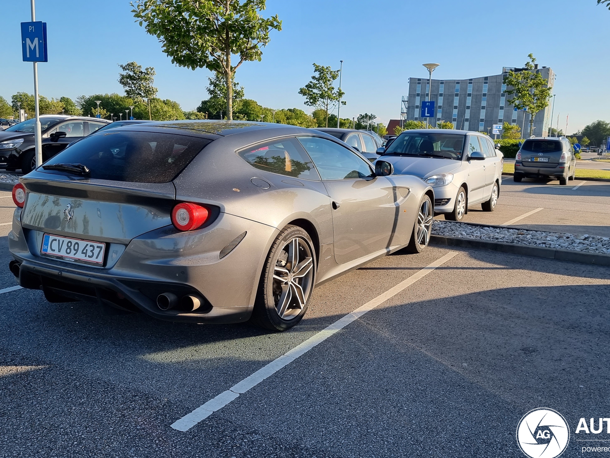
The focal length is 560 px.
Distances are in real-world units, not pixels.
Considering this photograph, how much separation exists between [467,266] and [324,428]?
3.97 m

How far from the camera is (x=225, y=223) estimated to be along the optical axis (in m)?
3.33

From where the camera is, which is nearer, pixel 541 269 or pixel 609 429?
pixel 609 429

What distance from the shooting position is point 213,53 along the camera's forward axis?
54.8ft

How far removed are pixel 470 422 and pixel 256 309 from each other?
1529 millimetres

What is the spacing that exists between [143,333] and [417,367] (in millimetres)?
1859

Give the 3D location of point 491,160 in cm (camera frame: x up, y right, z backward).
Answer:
(131, 361, -1078)

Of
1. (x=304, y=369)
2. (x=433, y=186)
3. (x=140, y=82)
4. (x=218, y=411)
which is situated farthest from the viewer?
(x=140, y=82)

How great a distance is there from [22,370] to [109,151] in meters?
1.49

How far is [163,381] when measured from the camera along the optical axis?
3102 millimetres

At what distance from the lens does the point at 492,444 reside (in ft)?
8.50

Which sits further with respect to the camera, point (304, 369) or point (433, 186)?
point (433, 186)

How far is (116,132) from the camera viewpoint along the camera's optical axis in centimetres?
403

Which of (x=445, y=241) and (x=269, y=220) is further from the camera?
(x=445, y=241)

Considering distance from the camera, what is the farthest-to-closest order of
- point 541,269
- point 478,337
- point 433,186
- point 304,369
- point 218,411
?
point 433,186
point 541,269
point 478,337
point 304,369
point 218,411

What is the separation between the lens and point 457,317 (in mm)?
4418

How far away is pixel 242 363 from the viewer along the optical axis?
11.1 ft

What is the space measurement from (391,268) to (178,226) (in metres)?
3.26

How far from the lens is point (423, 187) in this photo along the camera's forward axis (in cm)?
645

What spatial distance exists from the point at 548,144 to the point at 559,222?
10.0 meters

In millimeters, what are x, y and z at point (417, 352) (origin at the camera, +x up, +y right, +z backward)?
(-806, 738, -3646)

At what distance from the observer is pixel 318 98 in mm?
43119

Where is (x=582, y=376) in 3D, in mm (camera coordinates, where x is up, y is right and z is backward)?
(-895, 1678, -3389)
